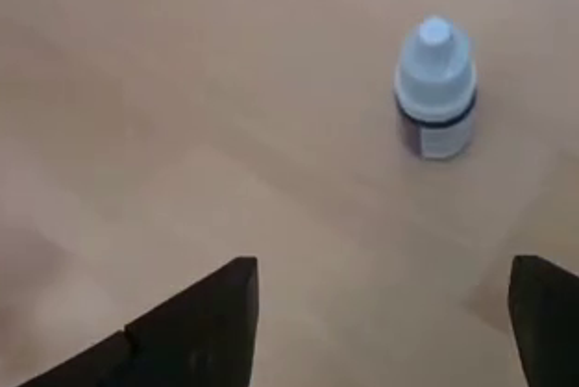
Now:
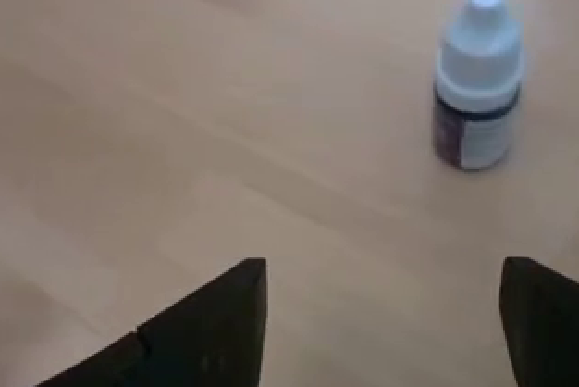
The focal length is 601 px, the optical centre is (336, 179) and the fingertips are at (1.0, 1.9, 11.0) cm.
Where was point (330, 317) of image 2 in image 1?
[299, 289]
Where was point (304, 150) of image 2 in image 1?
[284, 129]
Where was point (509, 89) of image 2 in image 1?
[462, 104]
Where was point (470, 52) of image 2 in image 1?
[424, 79]
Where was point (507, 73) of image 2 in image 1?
[459, 93]
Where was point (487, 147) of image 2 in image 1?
[446, 144]
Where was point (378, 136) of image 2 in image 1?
[353, 119]
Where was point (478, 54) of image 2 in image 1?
[431, 80]
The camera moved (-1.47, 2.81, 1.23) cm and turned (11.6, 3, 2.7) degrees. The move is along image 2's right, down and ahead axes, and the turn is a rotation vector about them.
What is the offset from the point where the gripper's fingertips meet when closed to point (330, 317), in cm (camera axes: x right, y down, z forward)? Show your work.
Match in image 1: (299, 289)
Lens distortion: small
Without the rotation = (299, 289) rotated by (-11.6, -3, -2.7) degrees = (273, 425)
Disparity in y = 425 − 317 = 108 px
Pixels from centre = 425 − 179 = 246 px
Depth = (focal length × move down − pixels from centre × move ahead) / disparity = (601 × 2.81 − 246 × 1.23) / 108 = (1688.81 − 302.58) / 108 = 1386.23 / 108 = 12.8 cm
Right of the camera = (x − centre x) × depth / focal length = (330 − 336) × 12.8 / 601 = -0.1 cm
Down from the camera = (y − centre y) × depth / focal length = (317 − 179) × 12.8 / 601 = 2.9 cm
From the fingertips = (right, down, depth) − fingertips = (-0.1, 2.9, 12.8) − (1.0, 1.9, 11.0) = (-1.1, 1.0, 1.8) cm
Between the fingers? maybe
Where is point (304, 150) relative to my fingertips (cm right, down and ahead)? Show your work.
Match in image 1: (284, 129)
Lens distortion: small
Without the rotation = (284, 129) rotated by (-11.6, -3, -2.7) degrees = (252, 254)
Disparity in y = 254 − 150 = 104 px
Pixels from centre = 254 − 179 = 75 px
Depth = (focal length × move down − pixels from centre × move ahead) / disparity = (601 × 2.81 − 75 × 1.23) / 104 = (1688.81 − 92.25) / 104 = 1596.56 / 104 = 15.4 cm
Right of the camera = (x − centre x) × depth / focal length = (304 − 336) × 15.4 / 601 = -0.8 cm
Down from the camera = (y − centre y) × depth / focal length = (150 − 179) × 15.4 / 601 = -0.7 cm
From the fingertips = (right, down, depth) − fingertips = (-0.8, -0.7, 15.4) − (1.0, 1.9, 11.0) = (-1.8, -2.6, 4.4) cm
Between the fingers? no
